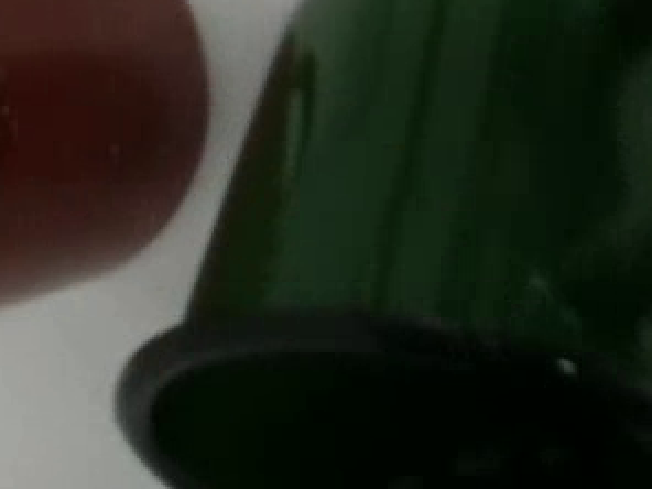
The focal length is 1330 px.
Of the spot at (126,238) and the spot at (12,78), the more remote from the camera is the spot at (126,238).
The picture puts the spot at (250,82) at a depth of 27 centimetres.
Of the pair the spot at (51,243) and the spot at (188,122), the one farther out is the spot at (188,122).
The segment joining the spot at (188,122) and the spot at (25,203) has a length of 6 centimetres.
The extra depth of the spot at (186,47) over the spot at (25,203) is 5 centimetres.
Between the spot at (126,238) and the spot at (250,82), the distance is 4 centimetres.
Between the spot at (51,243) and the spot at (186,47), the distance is 5 centimetres.
